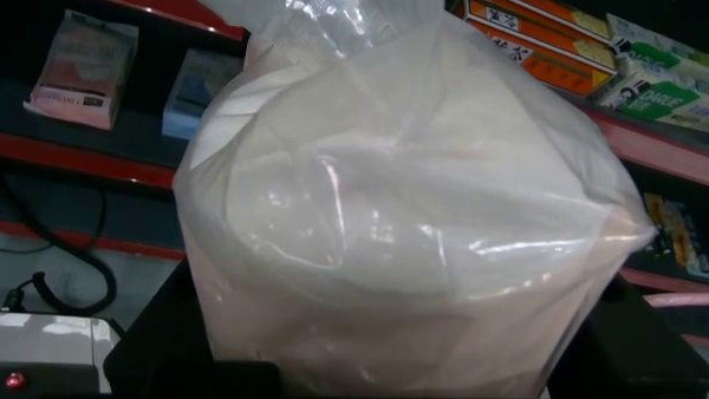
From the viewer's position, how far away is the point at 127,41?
2.275 ft

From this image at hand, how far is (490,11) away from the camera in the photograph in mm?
380

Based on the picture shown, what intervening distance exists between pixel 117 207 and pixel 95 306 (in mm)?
245

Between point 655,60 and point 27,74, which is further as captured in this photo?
point 27,74

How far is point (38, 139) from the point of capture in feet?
2.03

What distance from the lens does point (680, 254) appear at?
106.2cm

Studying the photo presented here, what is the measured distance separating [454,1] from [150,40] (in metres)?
0.59

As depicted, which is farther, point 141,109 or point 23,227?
point 23,227

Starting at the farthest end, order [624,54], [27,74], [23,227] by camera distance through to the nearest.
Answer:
[23,227], [27,74], [624,54]

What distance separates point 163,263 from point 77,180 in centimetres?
28.8

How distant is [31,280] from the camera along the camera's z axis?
2.986ft

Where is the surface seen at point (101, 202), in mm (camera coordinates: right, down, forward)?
(-622, 8, 947)

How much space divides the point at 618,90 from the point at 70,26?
0.84 m

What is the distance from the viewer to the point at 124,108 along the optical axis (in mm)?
682

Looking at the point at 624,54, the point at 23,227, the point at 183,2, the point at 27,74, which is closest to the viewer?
the point at 183,2

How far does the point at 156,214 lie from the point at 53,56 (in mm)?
442

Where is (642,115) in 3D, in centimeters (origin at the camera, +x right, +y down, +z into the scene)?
(35.3, -10.4, 48.0)

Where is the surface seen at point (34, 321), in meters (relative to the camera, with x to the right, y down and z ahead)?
(-0.675, 0.258, 0.817)

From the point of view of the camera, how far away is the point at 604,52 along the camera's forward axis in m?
0.43

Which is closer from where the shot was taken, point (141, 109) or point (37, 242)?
point (141, 109)

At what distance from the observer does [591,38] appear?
1.441 feet

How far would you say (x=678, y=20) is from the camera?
1.759 feet

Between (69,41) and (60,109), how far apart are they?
12.8 cm
